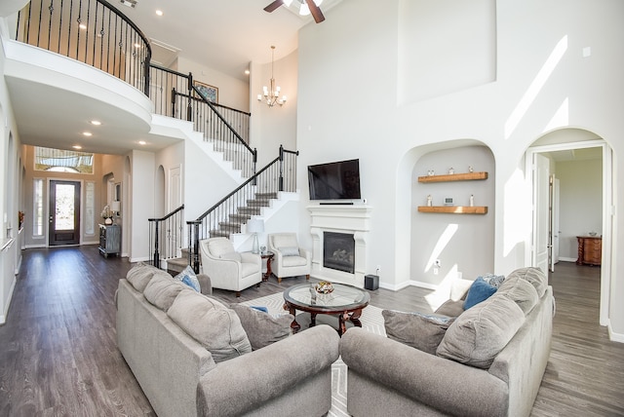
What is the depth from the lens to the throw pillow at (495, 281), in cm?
276.0
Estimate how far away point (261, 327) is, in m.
1.821
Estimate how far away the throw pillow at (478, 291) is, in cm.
256.2
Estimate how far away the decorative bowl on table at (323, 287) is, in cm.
348.6
